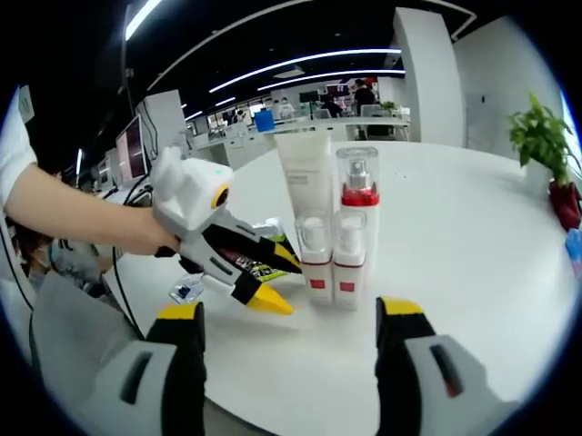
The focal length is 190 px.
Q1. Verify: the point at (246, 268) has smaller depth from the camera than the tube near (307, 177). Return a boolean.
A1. false

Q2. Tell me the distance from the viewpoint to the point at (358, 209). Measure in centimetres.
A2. 16.4 centimetres

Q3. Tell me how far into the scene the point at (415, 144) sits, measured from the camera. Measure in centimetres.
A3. 79.5 centimetres

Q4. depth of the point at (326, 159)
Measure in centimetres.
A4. 16.6 centimetres

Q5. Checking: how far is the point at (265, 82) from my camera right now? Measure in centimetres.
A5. 467.7 centimetres

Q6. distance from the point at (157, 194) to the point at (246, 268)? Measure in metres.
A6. 0.185 metres

